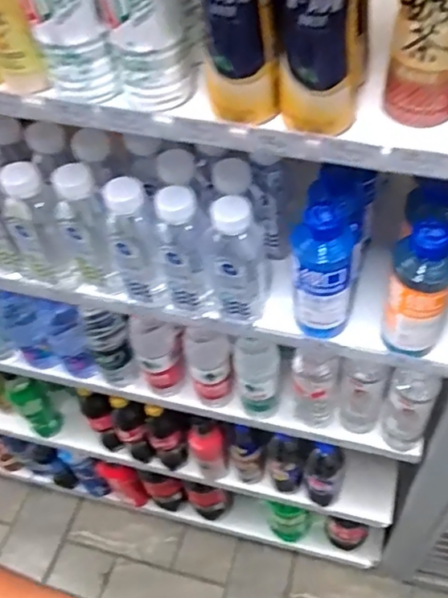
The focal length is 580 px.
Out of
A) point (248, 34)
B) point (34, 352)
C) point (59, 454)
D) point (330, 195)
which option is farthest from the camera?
point (59, 454)

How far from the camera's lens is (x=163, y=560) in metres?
1.542

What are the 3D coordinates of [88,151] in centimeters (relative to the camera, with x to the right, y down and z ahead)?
(-15.1, -16.6, 66.7)

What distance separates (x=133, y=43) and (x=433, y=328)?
40.8 centimetres

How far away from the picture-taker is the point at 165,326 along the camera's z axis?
928 millimetres

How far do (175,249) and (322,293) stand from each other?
166mm

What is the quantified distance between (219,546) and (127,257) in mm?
1111

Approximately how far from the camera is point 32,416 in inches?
47.40

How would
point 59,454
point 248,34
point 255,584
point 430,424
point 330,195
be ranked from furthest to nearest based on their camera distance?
point 255,584 → point 59,454 → point 430,424 → point 330,195 → point 248,34

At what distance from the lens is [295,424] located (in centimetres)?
92.2

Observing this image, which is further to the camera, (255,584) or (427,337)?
(255,584)

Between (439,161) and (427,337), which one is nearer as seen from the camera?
(439,161)

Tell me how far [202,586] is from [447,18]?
1466mm

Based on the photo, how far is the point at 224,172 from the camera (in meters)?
0.632

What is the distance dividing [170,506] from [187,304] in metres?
0.961

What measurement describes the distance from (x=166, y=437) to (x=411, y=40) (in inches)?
33.42

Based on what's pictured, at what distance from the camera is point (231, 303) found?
67.3 centimetres

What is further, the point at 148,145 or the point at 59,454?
the point at 59,454

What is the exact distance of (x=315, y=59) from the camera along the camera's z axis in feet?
1.411

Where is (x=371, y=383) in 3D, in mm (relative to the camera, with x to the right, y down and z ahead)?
(203, 115, 780)

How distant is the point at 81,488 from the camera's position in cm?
159.4

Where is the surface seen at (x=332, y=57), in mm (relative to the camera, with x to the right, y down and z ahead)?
(83, -183, 428)

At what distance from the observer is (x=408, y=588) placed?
1.449 metres
